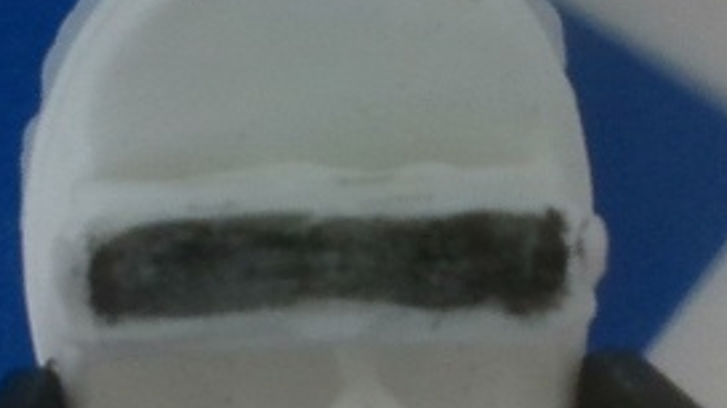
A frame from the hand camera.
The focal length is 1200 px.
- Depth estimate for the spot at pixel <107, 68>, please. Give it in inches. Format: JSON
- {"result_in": 4.0}
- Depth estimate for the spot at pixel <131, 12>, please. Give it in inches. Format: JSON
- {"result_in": 4.0}
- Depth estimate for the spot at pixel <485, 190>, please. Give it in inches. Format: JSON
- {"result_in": 3.9}
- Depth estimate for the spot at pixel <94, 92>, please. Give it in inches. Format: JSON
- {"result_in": 4.0}
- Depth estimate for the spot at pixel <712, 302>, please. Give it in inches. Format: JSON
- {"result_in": 8.3}
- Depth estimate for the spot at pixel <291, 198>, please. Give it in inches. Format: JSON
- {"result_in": 3.8}
